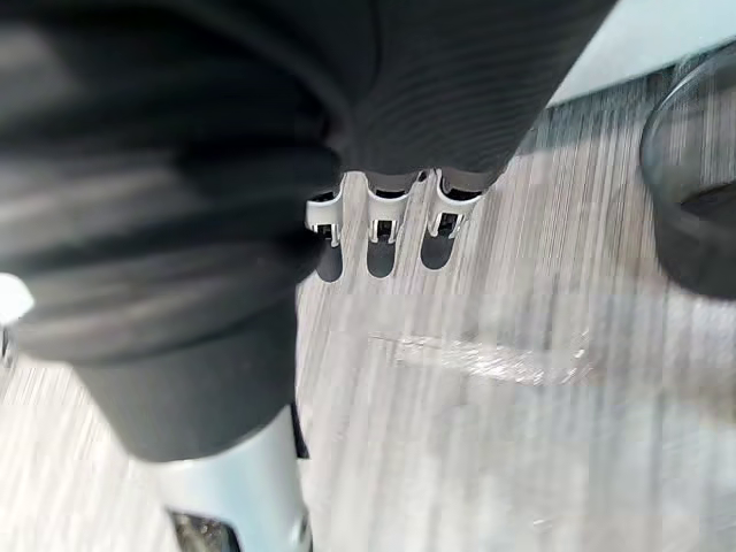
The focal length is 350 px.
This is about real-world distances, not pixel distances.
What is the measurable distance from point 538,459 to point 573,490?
53 mm

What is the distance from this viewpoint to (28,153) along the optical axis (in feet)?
0.128

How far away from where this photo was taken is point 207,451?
60 millimetres

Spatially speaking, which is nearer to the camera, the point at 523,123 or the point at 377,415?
the point at 523,123

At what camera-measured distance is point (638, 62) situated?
409 millimetres

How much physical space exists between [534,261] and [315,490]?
630mm

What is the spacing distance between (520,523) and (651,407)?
0.794ft

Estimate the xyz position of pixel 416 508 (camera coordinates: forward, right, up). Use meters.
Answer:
(0.593, 0.102, -0.377)

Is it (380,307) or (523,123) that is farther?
(380,307)

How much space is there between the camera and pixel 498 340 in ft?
1.915

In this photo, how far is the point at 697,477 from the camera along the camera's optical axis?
15.79 inches

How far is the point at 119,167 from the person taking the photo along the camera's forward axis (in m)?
0.043

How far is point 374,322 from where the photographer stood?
2.463 feet

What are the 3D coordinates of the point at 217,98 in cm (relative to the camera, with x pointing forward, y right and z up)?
(4.5, -1.8, 2.5)

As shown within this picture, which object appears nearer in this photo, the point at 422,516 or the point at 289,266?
the point at 289,266

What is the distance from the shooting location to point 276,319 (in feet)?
0.204

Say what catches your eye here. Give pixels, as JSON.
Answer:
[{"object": "black mesh small bin", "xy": [695, 219]}]

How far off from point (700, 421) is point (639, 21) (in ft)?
1.517
